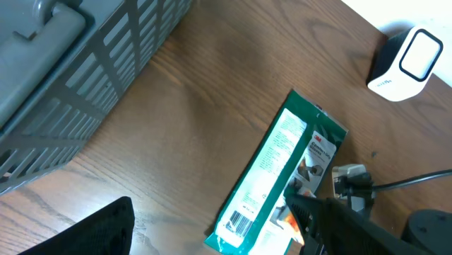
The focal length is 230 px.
What two moves in the plane normal to the approach direction would put the TCP in line with the package @ (256, 230)?
[a] 47 millimeters left, then 236 millimeters down
[b] 47 millimeters left, then 236 millimeters up
[c] 47 millimeters right, then 236 millimeters up
[d] 47 millimeters right, then 236 millimeters down
[d] 47 millimeters right, then 236 millimeters down
Before grasping the barcode, should you move the gripper right?
[a] Yes
[b] No
[a] Yes
Measured only along the gripper's pointing direction, how far away from the fingertips is the barcode?
[a] 50 millimeters
[b] 186 millimeters
[c] 96 millimeters
[b] 186 millimeters
Forward distance along the gripper's pointing direction, fingertips to the package @ (256, 230)?
[a] 186 millimeters
[b] 88 millimeters
[a] 186 millimeters
